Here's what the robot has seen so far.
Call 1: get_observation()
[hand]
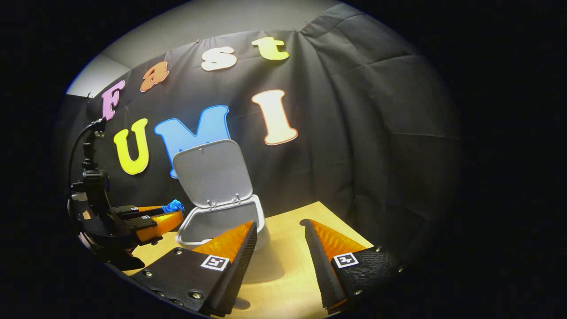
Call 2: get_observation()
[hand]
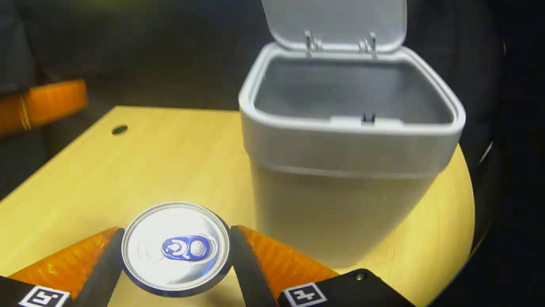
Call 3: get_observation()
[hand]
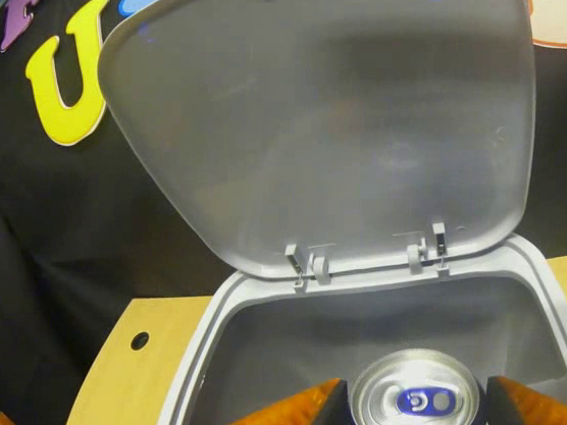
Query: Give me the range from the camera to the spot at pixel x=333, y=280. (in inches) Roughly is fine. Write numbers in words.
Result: eight inches
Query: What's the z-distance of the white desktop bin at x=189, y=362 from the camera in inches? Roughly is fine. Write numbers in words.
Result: seven inches
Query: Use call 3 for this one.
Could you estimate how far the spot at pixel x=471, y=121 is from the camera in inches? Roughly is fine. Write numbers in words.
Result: five inches
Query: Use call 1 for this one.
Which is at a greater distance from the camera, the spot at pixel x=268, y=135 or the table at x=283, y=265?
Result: the spot at pixel x=268, y=135
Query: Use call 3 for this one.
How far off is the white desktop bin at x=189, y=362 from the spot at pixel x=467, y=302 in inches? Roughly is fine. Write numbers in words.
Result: seven inches
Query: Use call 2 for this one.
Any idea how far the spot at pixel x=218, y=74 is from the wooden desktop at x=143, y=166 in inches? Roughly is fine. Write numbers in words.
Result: thirteen inches
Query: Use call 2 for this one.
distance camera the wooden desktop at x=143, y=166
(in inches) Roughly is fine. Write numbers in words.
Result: twenty inches
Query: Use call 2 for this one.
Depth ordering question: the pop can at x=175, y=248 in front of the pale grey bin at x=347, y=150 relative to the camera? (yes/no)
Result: yes
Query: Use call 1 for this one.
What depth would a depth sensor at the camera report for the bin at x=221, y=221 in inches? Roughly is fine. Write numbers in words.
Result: fifteen inches
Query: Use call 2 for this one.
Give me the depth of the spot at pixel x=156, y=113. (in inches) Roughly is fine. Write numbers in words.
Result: twenty-eight inches
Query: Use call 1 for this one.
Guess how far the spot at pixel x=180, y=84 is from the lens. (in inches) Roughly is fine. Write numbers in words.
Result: nineteen inches
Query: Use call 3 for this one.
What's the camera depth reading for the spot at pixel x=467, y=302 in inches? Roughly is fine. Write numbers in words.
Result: seven inches
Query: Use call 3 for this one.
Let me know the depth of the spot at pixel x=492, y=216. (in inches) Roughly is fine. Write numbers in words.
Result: six inches
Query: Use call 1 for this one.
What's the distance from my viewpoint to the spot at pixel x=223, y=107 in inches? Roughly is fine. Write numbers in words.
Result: twenty-two inches
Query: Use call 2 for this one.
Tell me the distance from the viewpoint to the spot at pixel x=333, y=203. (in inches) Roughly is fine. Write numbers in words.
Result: nine inches
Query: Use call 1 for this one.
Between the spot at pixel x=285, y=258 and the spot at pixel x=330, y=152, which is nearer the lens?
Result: the spot at pixel x=285, y=258
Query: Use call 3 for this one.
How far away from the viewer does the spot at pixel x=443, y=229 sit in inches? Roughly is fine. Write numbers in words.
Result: six inches
